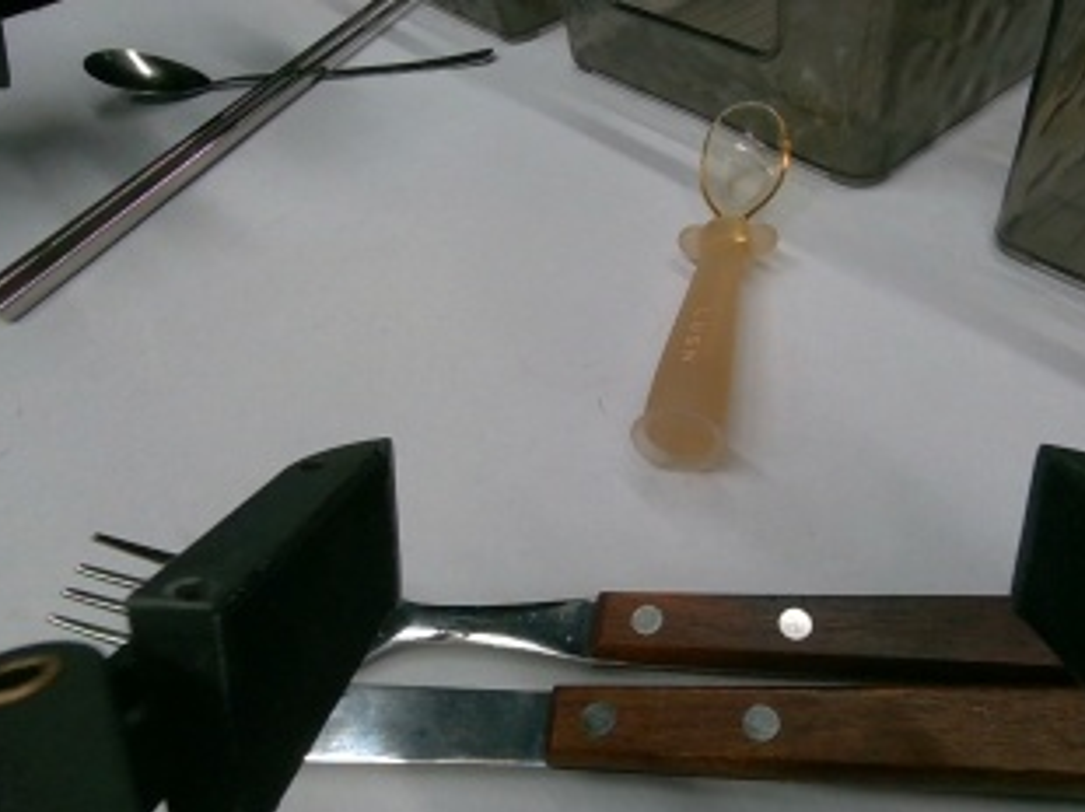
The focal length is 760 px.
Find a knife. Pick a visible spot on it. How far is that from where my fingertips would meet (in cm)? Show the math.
Where the fingertips would meet: at (689, 464), depth ≈ 11.2 cm
Knife: at (978, 740), depth ≈ 11.9 cm
Forward = object depth − fingertip depth = 11.9 − 11.2 = 0.7 cm
Right of the fingertips ≈ 4.6 cm
Down from the fingertips ≈ 4.4 cm
Total distance = √(forward² + right² + down²) = √(0.7² + 4.6² + 4.4²) = 6.4 cm
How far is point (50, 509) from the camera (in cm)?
19.0
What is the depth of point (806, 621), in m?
0.135
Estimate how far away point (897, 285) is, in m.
0.201
